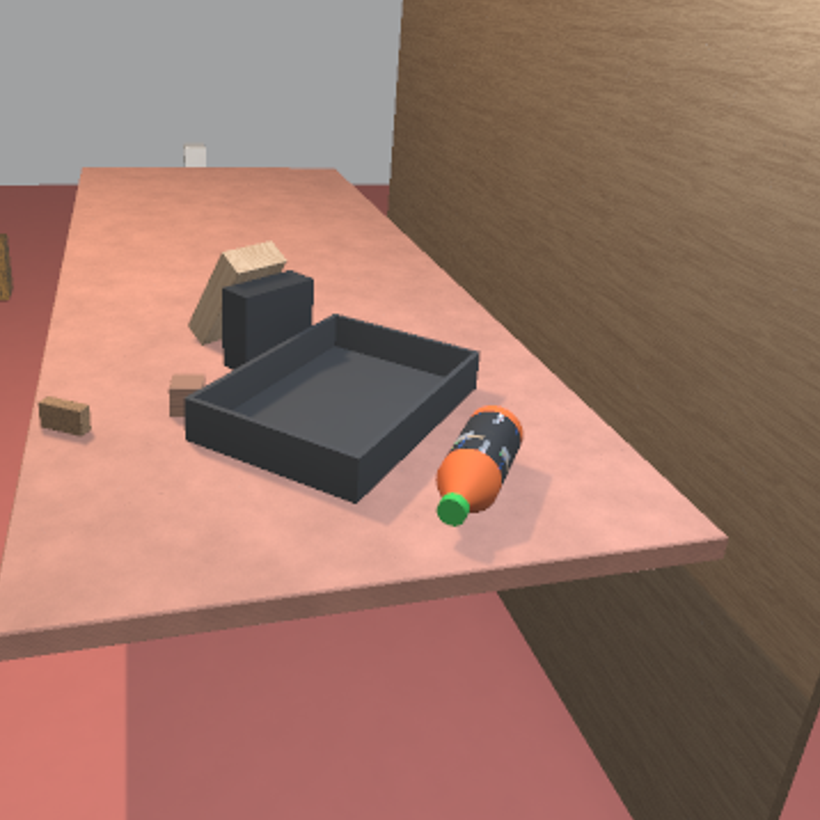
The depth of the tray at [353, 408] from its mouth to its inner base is 1.9 inches.
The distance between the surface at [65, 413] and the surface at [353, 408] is 13.6 inches.
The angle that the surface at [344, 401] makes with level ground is 0 deg.
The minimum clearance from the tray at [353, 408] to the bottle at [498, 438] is 2.0 inches.
